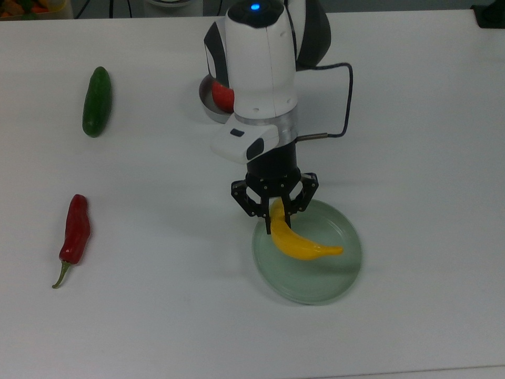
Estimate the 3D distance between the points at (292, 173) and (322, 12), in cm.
23.0
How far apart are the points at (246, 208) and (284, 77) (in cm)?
23.2
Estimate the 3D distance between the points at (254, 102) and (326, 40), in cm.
15.9
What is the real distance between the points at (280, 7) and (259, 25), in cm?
4.2
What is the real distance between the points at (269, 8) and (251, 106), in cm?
11.9
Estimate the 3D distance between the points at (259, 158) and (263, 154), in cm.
1.0
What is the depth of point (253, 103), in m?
0.607
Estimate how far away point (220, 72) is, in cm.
64.3
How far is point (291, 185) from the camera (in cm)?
71.1
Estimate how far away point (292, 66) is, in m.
0.590
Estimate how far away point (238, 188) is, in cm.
72.6
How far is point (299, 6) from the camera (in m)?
0.653
